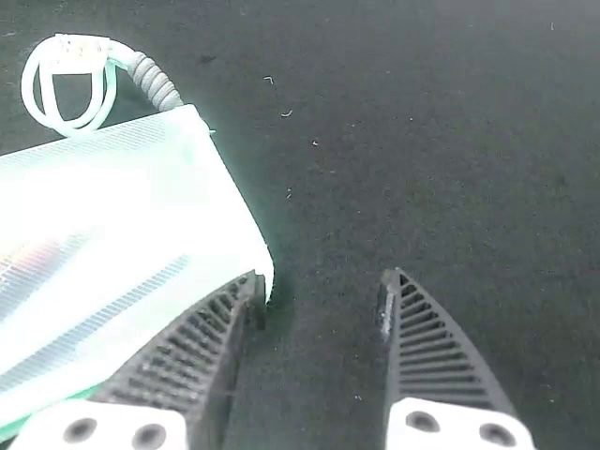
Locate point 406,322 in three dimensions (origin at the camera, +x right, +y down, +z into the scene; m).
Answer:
(0.028, 0.026, 0.106)

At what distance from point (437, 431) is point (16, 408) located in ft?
0.510

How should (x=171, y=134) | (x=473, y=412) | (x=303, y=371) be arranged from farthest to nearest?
(x=171, y=134) > (x=303, y=371) > (x=473, y=412)

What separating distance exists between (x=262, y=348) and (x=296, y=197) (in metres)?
0.082

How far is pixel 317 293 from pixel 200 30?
0.698ft

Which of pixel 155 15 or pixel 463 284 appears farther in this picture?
pixel 155 15

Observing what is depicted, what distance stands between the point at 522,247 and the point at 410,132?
0.297 ft

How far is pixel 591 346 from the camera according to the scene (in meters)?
0.193

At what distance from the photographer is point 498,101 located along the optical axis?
274mm

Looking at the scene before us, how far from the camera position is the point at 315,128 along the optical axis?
0.258 metres

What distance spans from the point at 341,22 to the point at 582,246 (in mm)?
217

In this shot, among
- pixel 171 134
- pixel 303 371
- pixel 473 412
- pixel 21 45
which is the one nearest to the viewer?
pixel 473 412

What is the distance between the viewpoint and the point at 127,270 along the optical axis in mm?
184

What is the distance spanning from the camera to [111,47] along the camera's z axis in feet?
0.810

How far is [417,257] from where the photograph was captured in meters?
0.213

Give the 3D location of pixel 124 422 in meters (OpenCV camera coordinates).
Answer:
(-0.030, 0.036, 0.075)

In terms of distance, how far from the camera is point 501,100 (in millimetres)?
275

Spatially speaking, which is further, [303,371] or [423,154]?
[423,154]

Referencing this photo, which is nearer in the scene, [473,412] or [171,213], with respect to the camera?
[473,412]

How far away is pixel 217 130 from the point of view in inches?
10.02

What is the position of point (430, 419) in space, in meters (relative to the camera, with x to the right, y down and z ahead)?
(0.024, 0.036, 0.076)

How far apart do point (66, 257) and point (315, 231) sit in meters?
0.115

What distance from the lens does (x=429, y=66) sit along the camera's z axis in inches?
11.46
